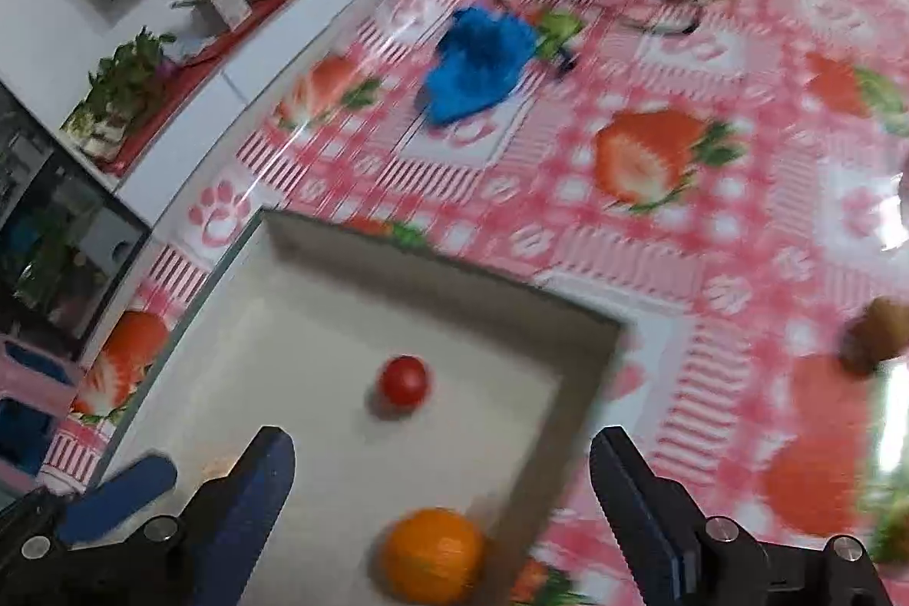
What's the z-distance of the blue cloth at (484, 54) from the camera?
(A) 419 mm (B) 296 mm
(B) 296 mm
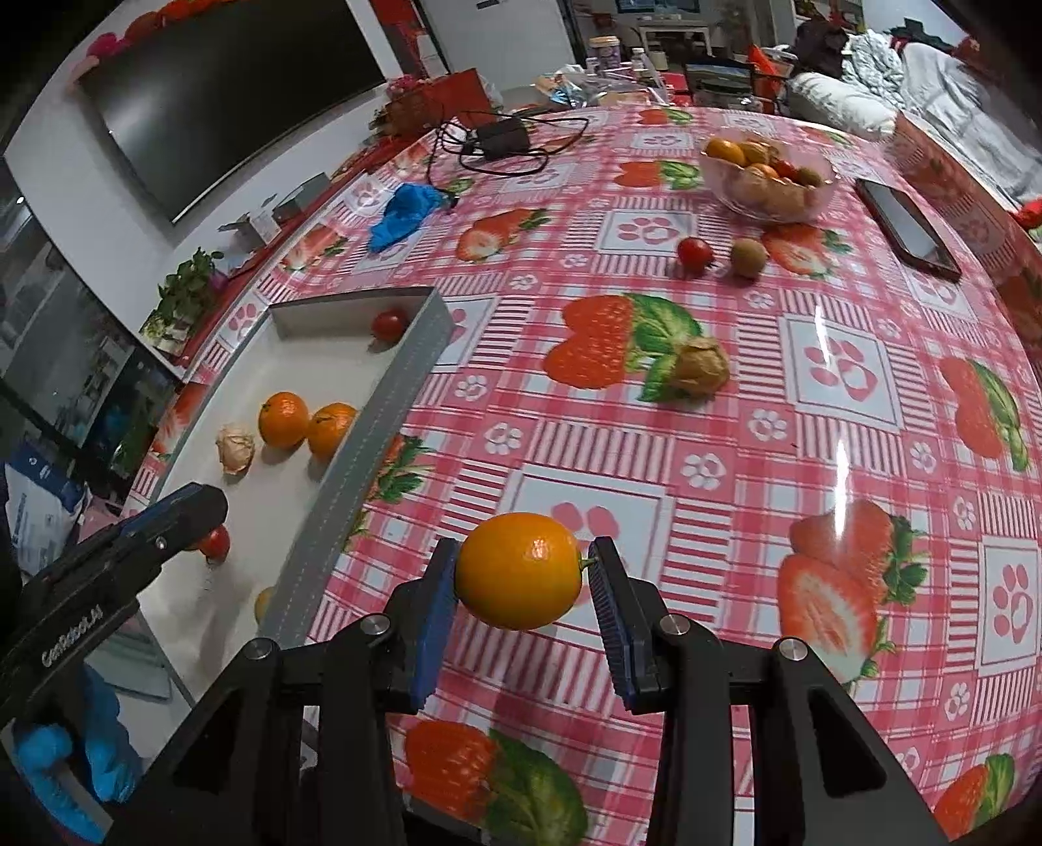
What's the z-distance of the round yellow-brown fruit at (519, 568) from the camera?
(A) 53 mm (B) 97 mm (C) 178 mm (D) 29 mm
(B) 97 mm
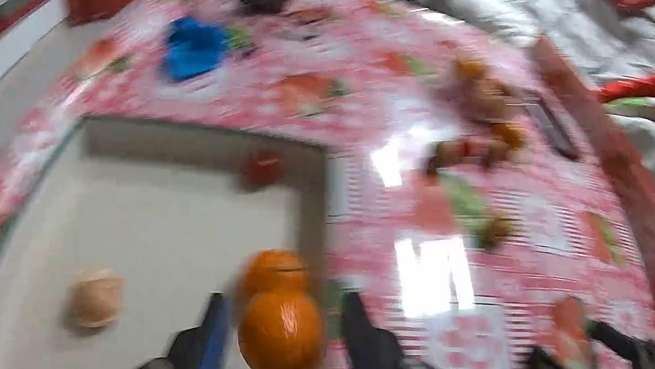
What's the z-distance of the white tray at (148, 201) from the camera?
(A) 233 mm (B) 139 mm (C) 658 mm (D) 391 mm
(A) 233 mm
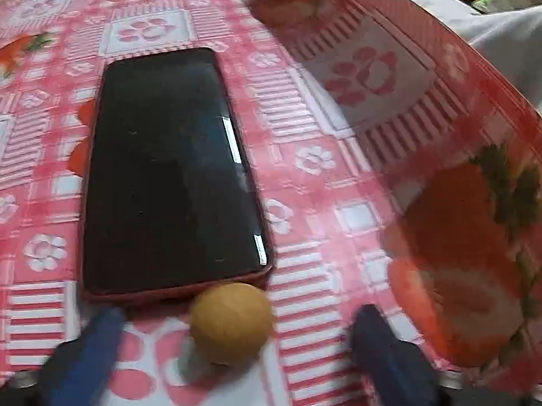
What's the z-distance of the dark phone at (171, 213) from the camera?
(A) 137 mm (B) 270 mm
(A) 137 mm
